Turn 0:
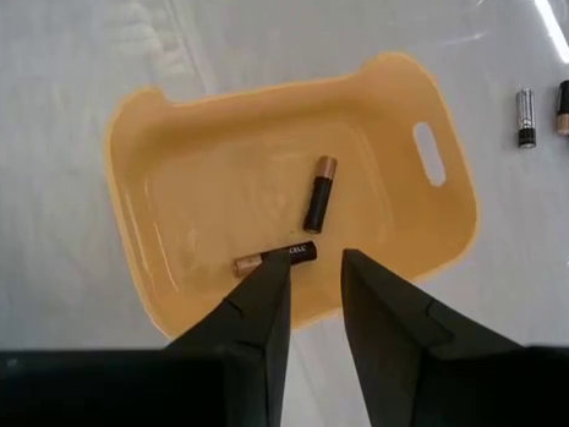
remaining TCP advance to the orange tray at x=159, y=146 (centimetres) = 9.0
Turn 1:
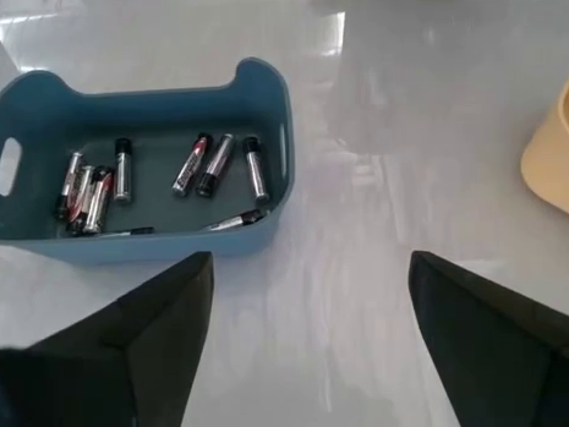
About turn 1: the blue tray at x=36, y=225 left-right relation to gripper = left
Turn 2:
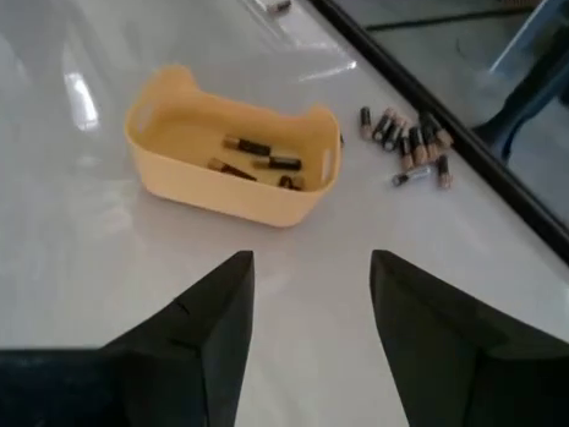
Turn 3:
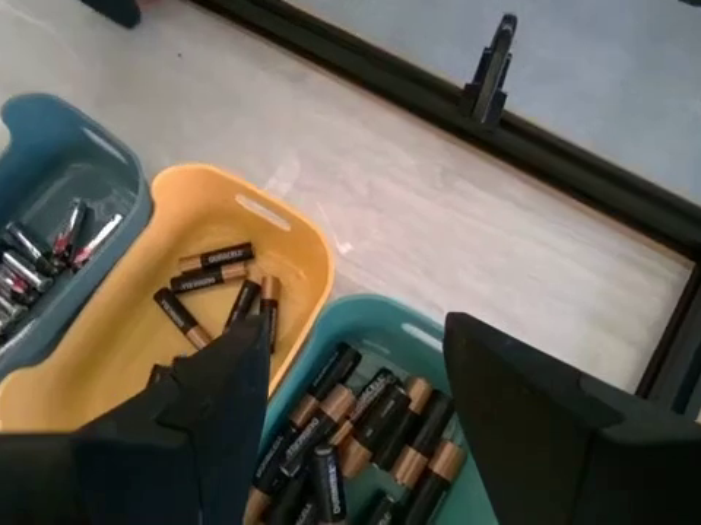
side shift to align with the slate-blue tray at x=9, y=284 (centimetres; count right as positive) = -18.8
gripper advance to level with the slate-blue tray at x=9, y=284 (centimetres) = 15.4
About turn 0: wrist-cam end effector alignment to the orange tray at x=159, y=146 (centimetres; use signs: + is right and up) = (-6.7, 1.7)
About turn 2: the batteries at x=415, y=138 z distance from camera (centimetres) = 42.1
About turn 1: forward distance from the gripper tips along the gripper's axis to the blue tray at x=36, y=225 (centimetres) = 11.2
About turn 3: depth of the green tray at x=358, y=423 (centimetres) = 23.7
